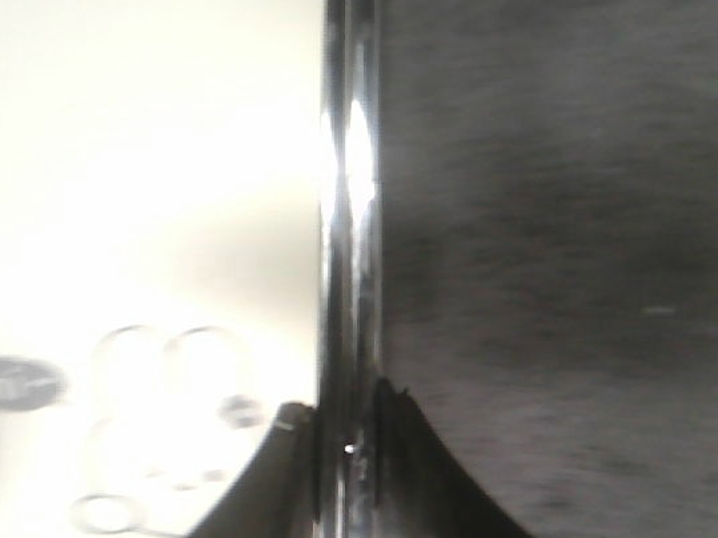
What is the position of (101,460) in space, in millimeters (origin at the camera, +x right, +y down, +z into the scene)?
(-83, 61, 209)

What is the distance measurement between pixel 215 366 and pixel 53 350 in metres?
0.051

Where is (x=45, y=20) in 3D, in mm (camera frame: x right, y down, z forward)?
(-91, -72, 191)

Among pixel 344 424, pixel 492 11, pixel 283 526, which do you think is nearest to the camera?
pixel 283 526

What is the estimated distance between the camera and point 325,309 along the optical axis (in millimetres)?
198

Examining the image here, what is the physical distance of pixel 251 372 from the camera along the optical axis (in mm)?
203

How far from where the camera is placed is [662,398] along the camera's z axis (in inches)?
7.93

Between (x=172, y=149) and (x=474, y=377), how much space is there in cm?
11.4

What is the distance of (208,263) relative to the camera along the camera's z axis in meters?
0.199

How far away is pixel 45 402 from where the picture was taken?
20.7cm

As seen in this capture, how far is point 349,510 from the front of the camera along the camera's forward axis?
11.3 cm

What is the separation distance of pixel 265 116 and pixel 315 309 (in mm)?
59

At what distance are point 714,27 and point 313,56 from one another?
0.366 ft

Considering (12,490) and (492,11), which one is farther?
(12,490)

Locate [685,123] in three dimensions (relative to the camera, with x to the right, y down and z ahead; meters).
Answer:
(0.092, -0.041, 0.190)

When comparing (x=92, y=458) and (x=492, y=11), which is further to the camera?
(x=92, y=458)

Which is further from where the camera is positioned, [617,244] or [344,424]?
[617,244]

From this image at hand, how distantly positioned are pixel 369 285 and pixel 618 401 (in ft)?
0.272

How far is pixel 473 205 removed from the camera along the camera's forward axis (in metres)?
0.195

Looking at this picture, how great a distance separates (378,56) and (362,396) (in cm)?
11.1

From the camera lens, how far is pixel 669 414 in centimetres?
20.2

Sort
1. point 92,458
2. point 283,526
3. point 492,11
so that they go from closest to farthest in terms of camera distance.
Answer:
point 283,526 → point 492,11 → point 92,458

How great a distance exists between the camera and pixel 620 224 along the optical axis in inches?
7.67
